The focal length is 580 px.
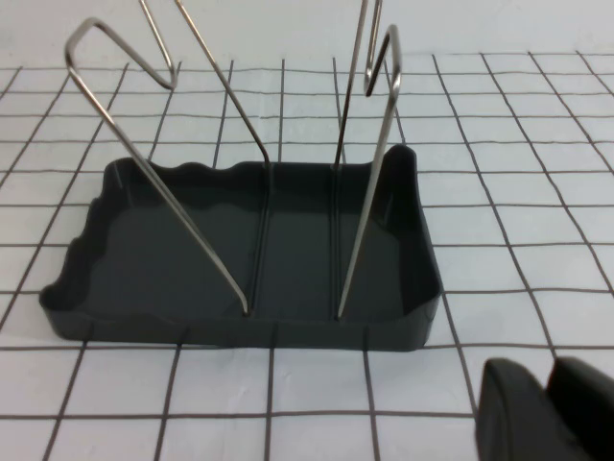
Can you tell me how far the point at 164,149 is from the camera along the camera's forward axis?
44.4cm

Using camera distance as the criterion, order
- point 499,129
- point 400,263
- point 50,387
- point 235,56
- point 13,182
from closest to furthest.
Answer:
point 50,387 < point 400,263 < point 13,182 < point 499,129 < point 235,56

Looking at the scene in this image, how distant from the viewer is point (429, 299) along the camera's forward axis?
0.998ft

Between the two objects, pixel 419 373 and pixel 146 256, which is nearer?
pixel 419 373

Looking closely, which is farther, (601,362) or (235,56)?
(235,56)

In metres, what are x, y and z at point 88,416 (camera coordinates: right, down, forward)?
(-0.103, 0.082, 0.278)

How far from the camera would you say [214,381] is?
0.293m

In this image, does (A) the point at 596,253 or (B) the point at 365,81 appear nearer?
(A) the point at 596,253

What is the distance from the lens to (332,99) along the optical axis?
500mm

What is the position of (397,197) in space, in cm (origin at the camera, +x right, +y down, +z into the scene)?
(6.0, -3.0, 38.0)

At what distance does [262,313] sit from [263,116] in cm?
21.2

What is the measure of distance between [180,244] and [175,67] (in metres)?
0.243

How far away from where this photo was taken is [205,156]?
438 mm

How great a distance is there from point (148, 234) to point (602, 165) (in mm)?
330

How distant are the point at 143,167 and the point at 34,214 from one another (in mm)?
77

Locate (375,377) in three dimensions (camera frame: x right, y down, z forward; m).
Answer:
(0.036, 0.068, 0.295)

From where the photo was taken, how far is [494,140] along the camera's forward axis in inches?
18.00

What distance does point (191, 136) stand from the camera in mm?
458

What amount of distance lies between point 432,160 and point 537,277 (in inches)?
5.02

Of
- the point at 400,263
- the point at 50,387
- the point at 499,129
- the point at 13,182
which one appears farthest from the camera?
the point at 499,129

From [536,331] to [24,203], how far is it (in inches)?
13.07

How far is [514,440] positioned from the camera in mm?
86

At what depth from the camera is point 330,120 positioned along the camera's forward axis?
47.6 cm
